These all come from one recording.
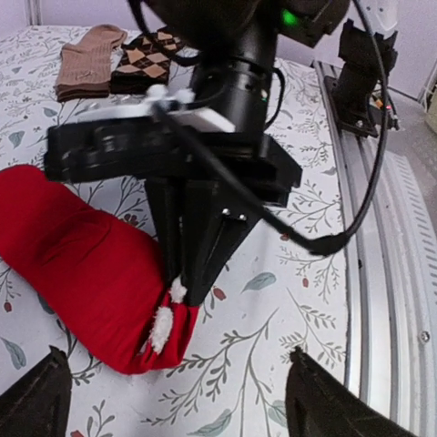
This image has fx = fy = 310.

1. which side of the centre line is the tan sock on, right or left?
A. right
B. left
B
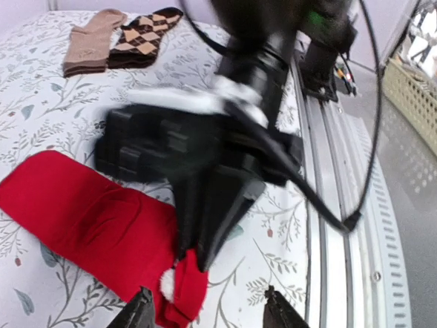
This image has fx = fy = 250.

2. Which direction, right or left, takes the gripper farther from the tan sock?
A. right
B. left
A
